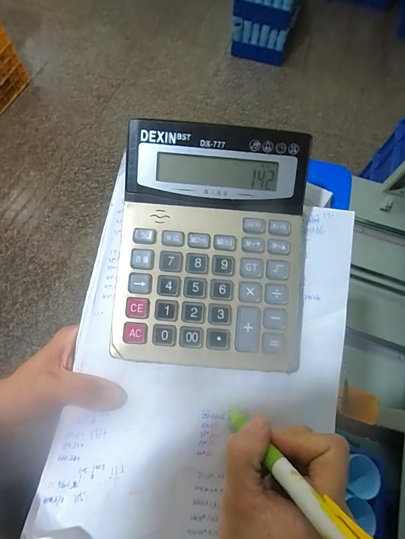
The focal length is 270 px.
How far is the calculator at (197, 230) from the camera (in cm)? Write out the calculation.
Edges: (210, 124), (210, 367)
Physical span: about 18.8 cm
Apparent span = 367 - 124 = 243 px
Depth = focal length * physical span / apparent span = 270 * 18.8 / 243 = 20.9 cm
